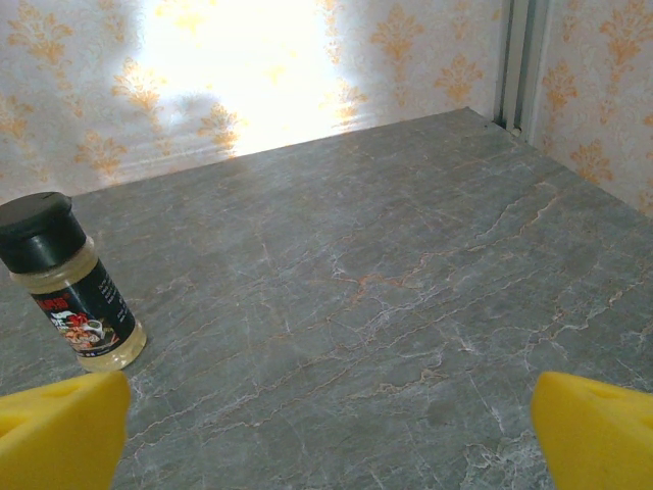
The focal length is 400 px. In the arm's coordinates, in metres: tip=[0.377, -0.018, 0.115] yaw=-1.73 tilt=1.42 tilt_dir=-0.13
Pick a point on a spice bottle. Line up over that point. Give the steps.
Spice bottle: at (77, 286)
Going straight down, the gripper lands: below the image
Offset right in the image ~ -0.140 m
Offset up in the image ~ 0.099 m
Image right, in the arm's axes = (cos(yaw), sin(yaw)) = (cos(-1.73), sin(-1.73)) = (-0.159, -0.987)
Image up, in the arm's axes = (-sin(yaw), cos(yaw)) = (0.987, -0.159)
Move = offset right * image right + offset up * image up = -0.140 * (-0.159, -0.987) + 0.099 * (0.987, -0.159) = (0.120, 0.122) m
New position = tip + move = (0.377, -0.018) + (0.120, 0.122) = (0.497, 0.104) m
Distance to move = sqrt(0.120**2 + 0.122**2) = 0.171 m
Already lined up (within 0.02 m)? 0.171 >= 0.02, so no
